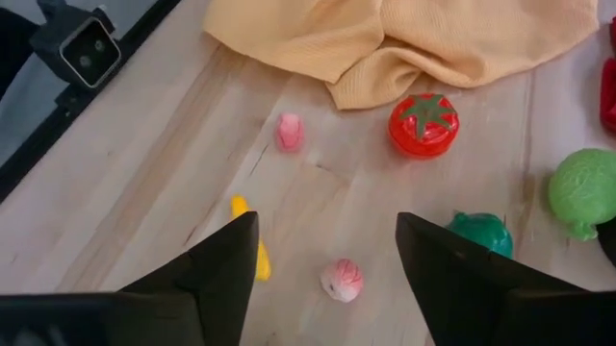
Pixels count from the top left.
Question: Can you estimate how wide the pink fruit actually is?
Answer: 27 millimetres.

